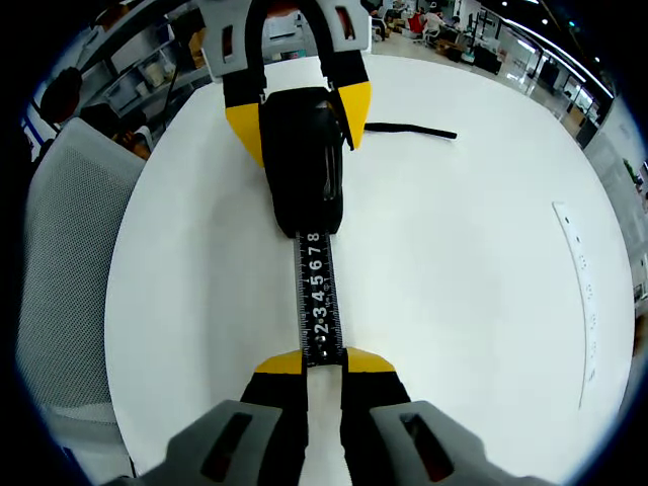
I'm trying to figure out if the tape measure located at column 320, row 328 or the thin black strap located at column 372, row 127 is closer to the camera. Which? The tape measure.
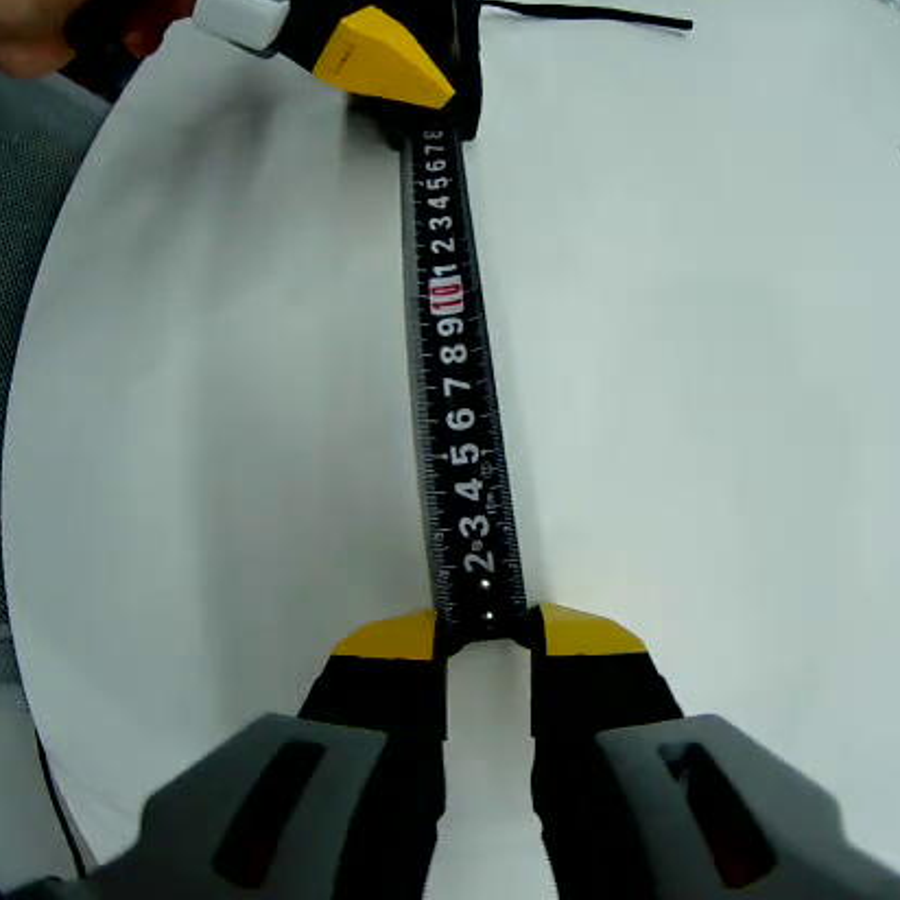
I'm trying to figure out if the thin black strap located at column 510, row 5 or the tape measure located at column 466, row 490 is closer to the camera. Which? The tape measure.
